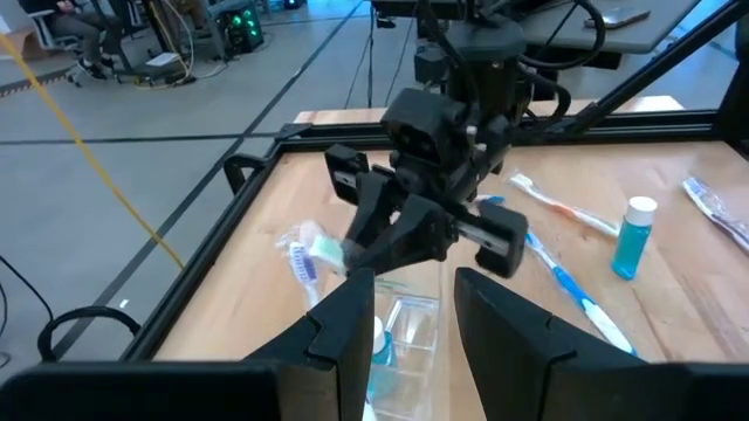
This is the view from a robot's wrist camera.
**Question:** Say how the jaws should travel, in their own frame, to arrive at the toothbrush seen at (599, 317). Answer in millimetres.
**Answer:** Right 201 millimetres, down 160 millimetres, forward 208 millimetres.

